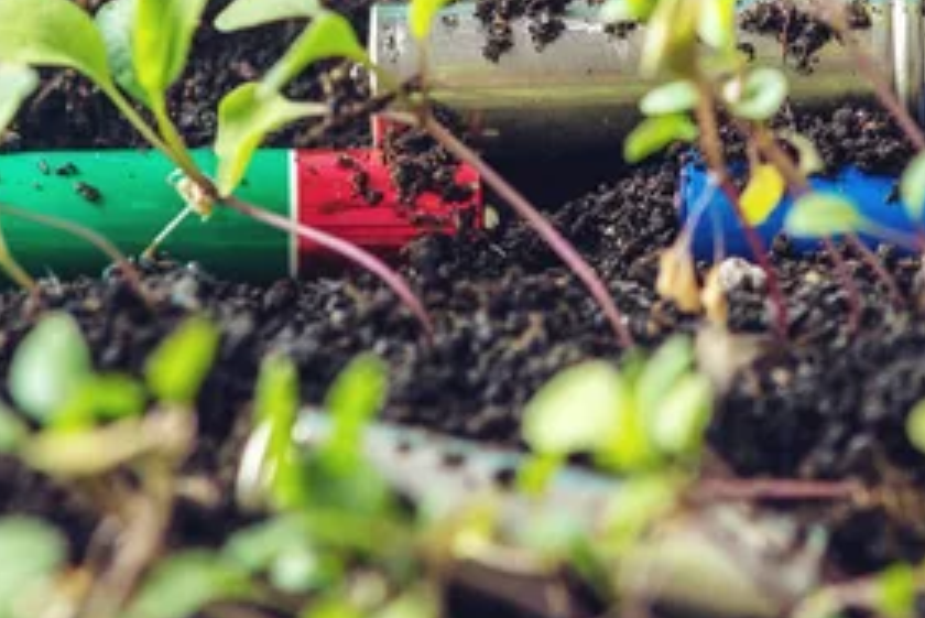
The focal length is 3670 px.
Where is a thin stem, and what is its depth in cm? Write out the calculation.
Position in the image: (536, 223)
Edges: (424, 107), (632, 345)
Size in the image = sqrt((632 - 424)**2 + (345 - 107)**2) = 316 px
Physical size ~ 2.7 cm
Distance from the camera = focal length * physical size / size in the image = 3670 * 2.7 / 316 = 31.4 cm
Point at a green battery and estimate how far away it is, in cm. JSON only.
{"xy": [166, 216], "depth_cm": 32.7}
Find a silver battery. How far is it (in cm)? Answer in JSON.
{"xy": [609, 71], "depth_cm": 33.5}
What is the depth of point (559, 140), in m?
0.337
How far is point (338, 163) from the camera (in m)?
0.331
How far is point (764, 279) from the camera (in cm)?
31.7
